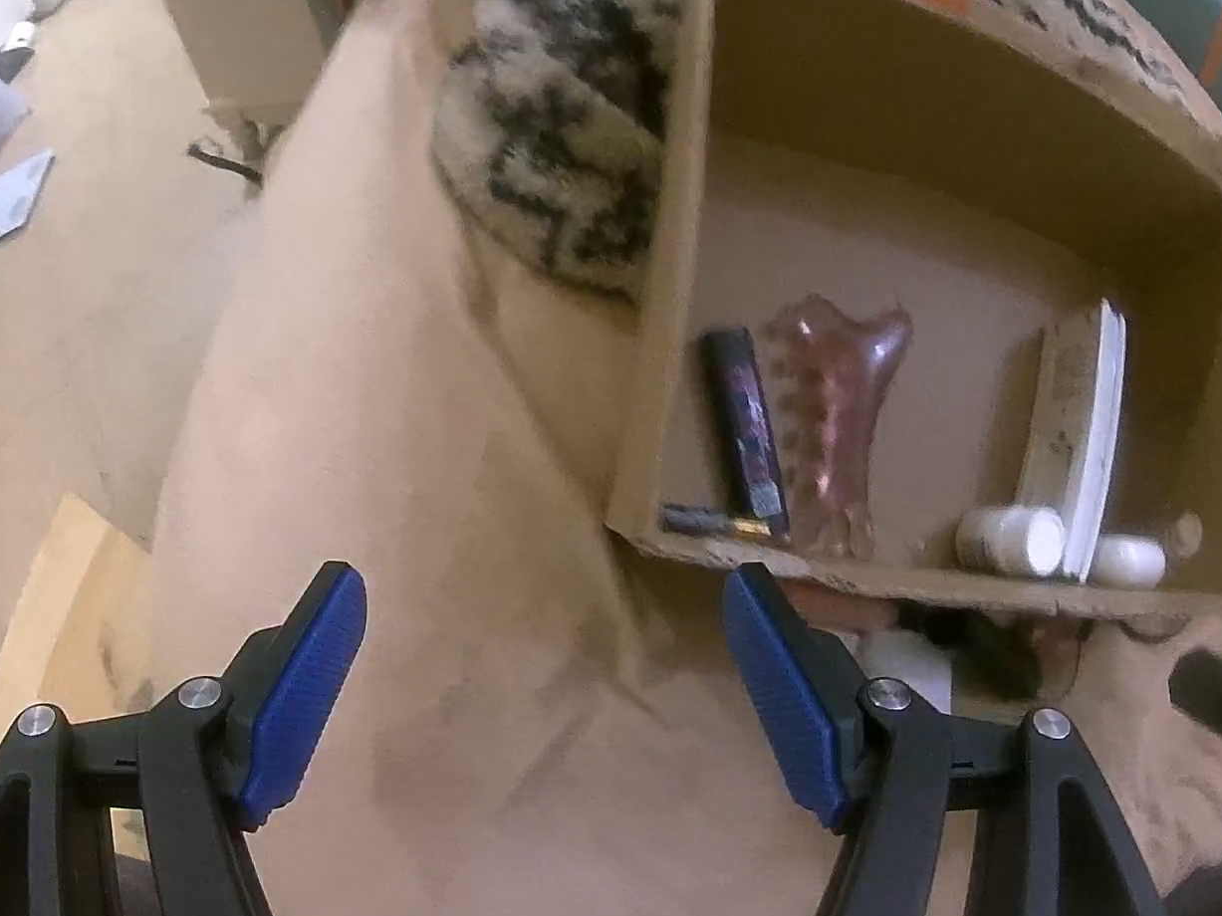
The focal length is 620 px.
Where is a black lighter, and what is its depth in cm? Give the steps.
Position in the image: (742, 417)
Opposite edges: (722, 329), (762, 528)
Size in pixels = √((762 − 722)² + (528 − 329)²) = 203 px
Physical size ≈ 7.6 cm
Distance from the camera = focal length × physical size ÷ size in pixels = 620 × 7.6 ÷ 203 = 23.2 cm
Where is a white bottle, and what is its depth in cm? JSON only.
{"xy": [1010, 541], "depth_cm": 17.9}
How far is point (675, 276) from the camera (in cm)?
13.4
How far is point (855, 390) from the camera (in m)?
0.221
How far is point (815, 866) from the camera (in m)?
0.159
